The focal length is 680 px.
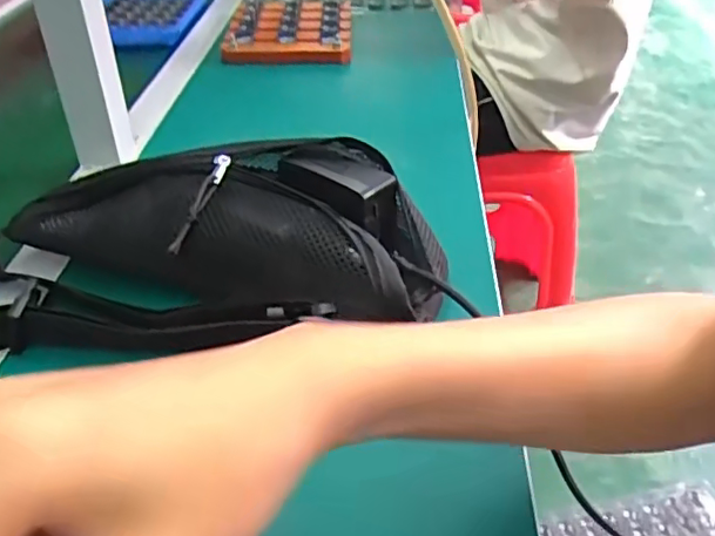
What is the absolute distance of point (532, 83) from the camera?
0.996 metres

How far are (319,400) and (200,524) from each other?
0.160 feet

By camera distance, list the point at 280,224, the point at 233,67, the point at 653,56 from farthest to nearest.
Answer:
the point at 653,56 → the point at 233,67 → the point at 280,224

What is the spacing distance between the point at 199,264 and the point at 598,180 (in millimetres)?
1574

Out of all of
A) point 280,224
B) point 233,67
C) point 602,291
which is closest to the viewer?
point 280,224

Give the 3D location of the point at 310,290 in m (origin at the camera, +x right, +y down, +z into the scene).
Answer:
(-0.028, 0.014, 0.414)

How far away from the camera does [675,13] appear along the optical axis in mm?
2457

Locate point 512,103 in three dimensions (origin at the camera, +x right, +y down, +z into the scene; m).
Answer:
(0.233, -0.247, 1.022)

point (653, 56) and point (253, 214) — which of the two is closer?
point (253, 214)

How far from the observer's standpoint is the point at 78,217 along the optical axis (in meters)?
0.452

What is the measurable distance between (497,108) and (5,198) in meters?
0.701

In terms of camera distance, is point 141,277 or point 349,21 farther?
point 349,21

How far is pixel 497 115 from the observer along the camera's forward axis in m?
1.025

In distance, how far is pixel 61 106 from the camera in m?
0.549

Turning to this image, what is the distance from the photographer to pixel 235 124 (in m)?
0.791

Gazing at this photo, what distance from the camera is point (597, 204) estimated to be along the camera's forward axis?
1668mm

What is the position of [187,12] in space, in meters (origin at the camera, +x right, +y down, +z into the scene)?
(-0.230, -0.346, 0.919)

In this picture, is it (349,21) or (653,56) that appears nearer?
(349,21)

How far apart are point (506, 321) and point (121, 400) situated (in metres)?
0.163

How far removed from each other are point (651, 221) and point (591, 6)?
0.918 metres

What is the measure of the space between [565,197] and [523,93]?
0.780ft

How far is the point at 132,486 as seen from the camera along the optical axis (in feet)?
0.561

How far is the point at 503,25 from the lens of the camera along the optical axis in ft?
3.437
